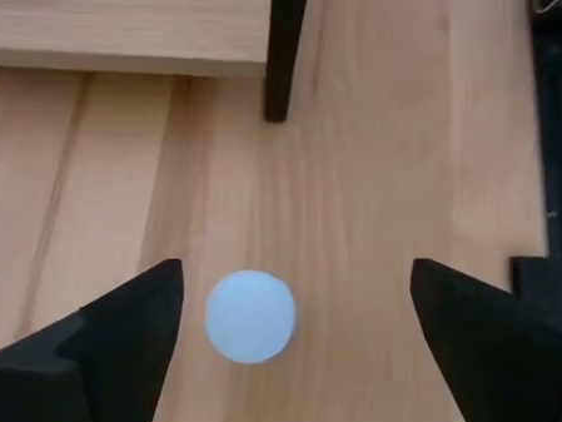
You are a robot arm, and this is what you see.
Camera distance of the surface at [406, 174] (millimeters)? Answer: 206
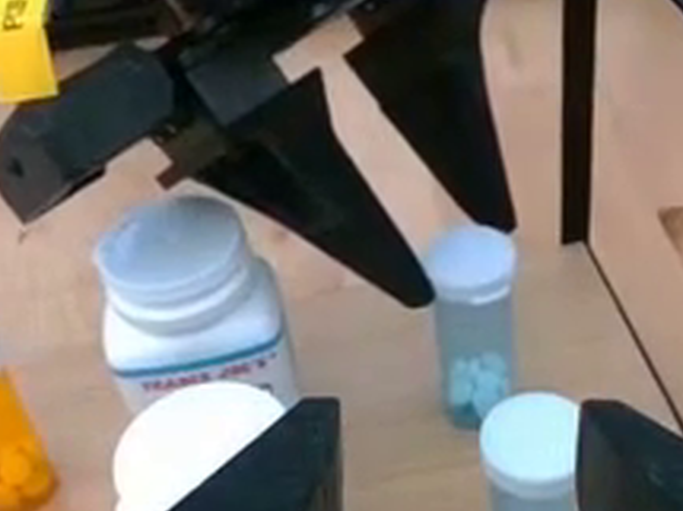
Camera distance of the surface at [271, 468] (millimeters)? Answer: 87
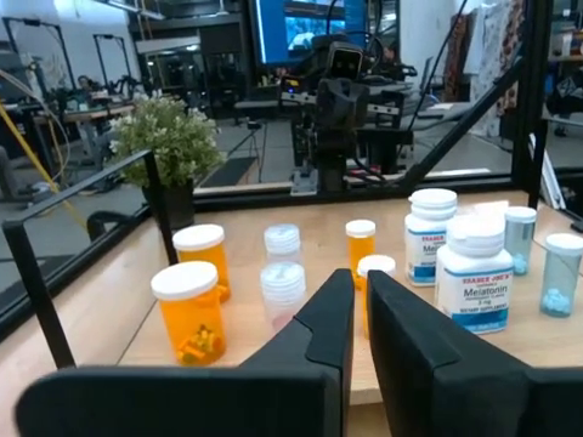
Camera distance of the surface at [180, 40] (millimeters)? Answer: 4516
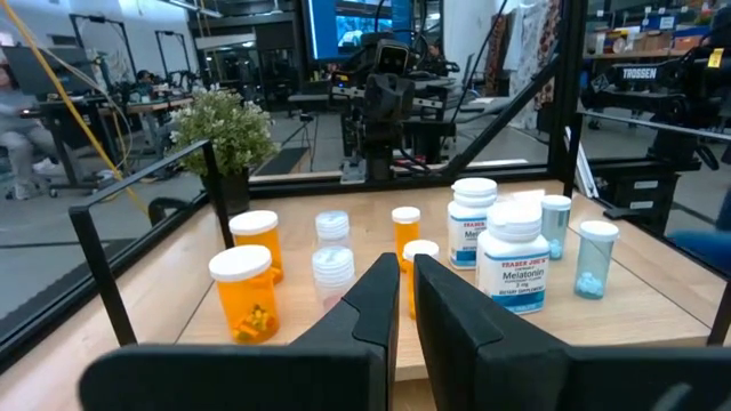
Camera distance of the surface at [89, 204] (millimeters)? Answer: 209
